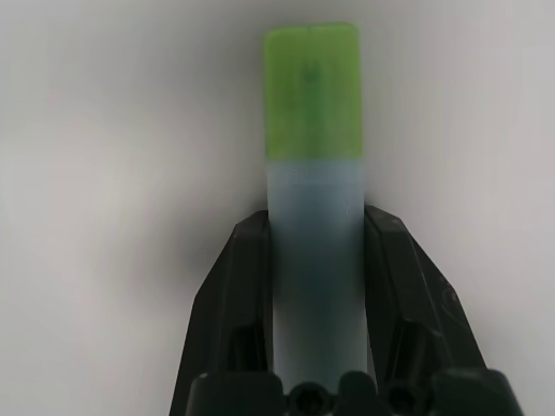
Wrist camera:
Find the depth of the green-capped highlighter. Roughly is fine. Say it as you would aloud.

four inches

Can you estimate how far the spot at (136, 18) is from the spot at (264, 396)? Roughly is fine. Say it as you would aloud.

four inches

